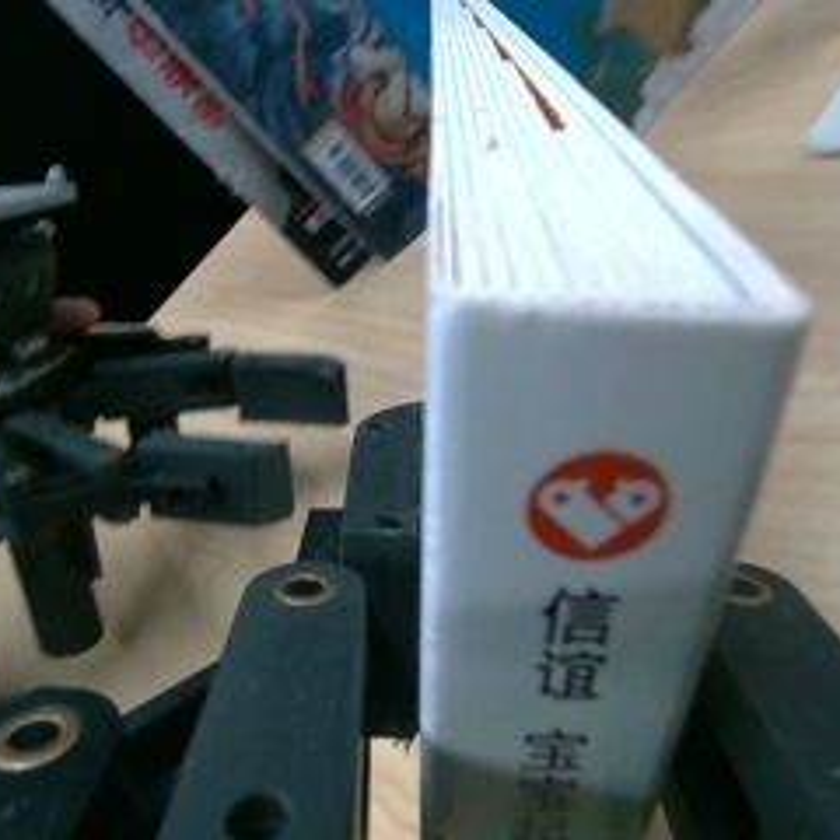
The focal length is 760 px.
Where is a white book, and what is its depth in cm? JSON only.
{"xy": [621, 323], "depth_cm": 4.1}
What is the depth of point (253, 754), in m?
0.052
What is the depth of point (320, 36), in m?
0.339
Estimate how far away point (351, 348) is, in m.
0.338
